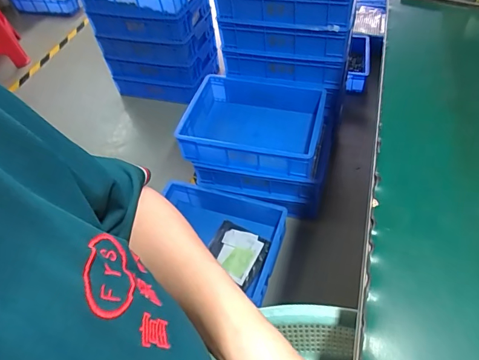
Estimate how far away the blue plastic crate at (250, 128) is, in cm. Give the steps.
Endpoints: (179, 121), (321, 140)
True size ≈ 45.2 cm
Size in the image = √((321 - 179)² + (140 - 121)²) = 143 px
Focal length ≈ 380 px
Depth = focal length · true size / size in the image = 380 · 45.2 / 143 = 120.1 cm
